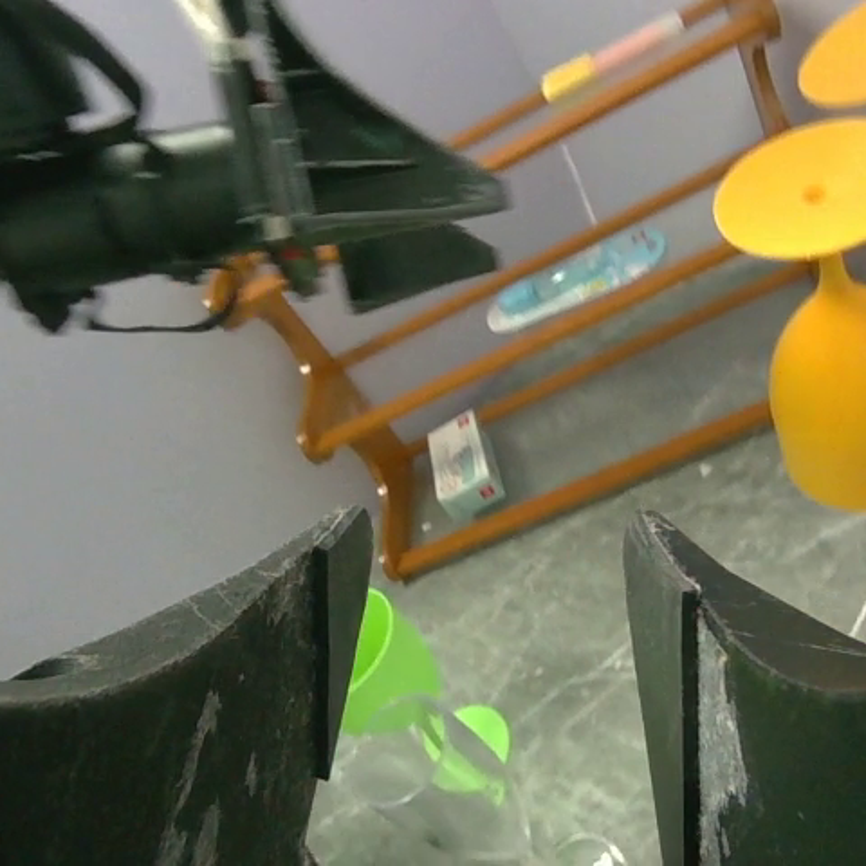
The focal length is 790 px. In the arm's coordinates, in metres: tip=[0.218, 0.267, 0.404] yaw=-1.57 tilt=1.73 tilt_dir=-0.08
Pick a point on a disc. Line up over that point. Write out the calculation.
Disc: at (829, 181)
Going straight down, the gripper lands: below the image
Gap right in the image ≈ 0.103 m
Gap up in the image ≈ 0.177 m
Image right, in the arm's axes = (cos(yaw), sin(yaw)) = (cos(-1.57), sin(-1.57)) = (0.001, -1.000)
Image up, in the arm's axes = (-sin(yaw), cos(yaw)) = (1.000, 0.001)
Move = gap right · image right + gap up · image up = 0.103 · (0.001, -1.000) + 0.177 · (1.000, 0.001) = (0.177, -0.103) m
New position = tip + move = (0.218, 0.267) + (0.177, -0.103) = (0.395, 0.164) m
Length of the move = √(0.177² + (-0.103)²) = 0.205 m
Lined up to begin with (within 0.02 m)? 0.205 ≥ 0.02, so no
